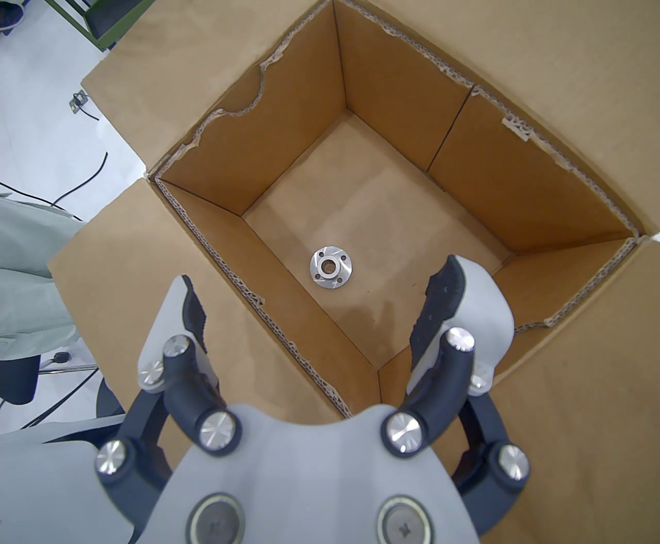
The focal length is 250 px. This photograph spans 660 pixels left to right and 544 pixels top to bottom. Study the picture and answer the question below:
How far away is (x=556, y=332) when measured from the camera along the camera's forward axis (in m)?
0.14

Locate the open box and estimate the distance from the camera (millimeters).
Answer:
(287, 155), 328 millimeters

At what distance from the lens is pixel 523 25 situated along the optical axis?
5.53 inches

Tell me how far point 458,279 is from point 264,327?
0.456 feet

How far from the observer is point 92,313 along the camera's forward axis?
193 millimetres

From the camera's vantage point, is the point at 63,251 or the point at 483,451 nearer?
the point at 483,451

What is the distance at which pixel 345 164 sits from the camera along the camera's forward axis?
0.34m

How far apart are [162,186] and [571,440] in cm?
34.1

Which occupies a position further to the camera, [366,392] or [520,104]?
[366,392]

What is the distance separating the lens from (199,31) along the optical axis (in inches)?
8.06

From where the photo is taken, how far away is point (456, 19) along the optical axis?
159mm

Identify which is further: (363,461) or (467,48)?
(467,48)

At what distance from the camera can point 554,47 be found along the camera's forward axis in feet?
0.44

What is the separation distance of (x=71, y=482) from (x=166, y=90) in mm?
424

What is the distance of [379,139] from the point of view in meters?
0.33

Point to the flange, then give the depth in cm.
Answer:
(331, 268), 32.8 cm

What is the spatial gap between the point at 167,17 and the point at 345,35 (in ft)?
0.54

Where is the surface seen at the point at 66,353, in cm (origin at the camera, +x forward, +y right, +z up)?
(113.3, -125.2, -45.7)

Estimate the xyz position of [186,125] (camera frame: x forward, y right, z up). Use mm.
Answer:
(210, -117, 118)
